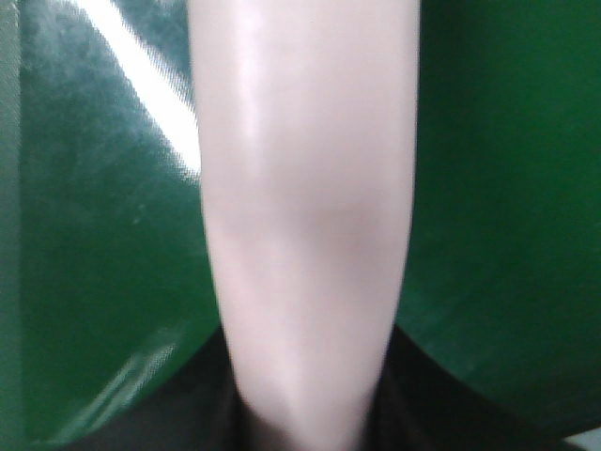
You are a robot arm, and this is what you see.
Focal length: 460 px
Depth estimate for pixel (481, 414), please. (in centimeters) Roughly 6.7 centimeters from the viewpoint.
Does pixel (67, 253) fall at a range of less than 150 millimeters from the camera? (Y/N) N
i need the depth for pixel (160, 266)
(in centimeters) Approximately 22.2 centimeters.
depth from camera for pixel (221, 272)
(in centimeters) Looks like 8.6 centimeters.
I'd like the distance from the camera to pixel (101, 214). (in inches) About 8.7 inches.
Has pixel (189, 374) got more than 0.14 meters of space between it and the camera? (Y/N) N
